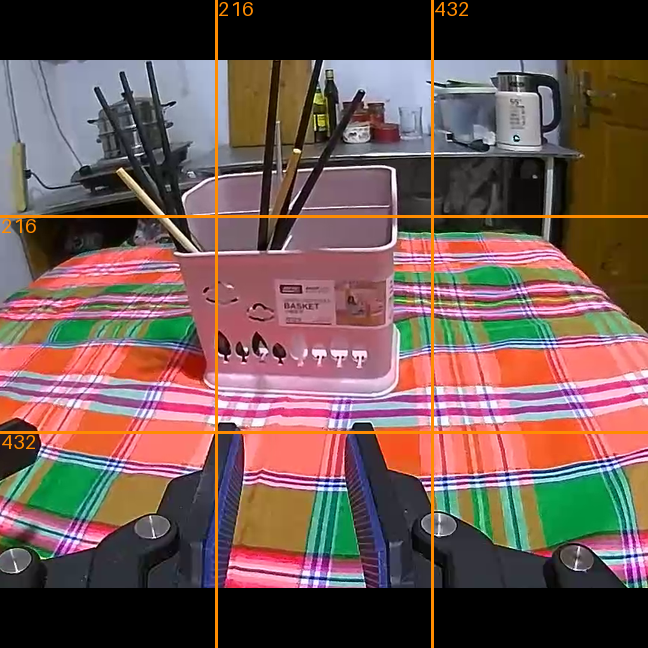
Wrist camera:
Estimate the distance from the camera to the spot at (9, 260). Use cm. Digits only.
127.0
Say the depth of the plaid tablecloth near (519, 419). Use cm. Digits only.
27.5
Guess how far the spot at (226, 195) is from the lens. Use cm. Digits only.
35.3
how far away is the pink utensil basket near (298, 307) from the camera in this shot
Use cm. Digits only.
29.6
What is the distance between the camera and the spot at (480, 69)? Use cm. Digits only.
147.4
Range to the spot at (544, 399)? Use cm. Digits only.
28.7
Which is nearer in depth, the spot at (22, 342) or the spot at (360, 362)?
spot at (360, 362)
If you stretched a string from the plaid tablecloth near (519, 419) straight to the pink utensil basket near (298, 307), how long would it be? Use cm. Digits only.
16.2
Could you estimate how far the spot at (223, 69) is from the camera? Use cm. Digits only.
150.2
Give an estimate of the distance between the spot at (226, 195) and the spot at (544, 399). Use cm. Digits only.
28.3
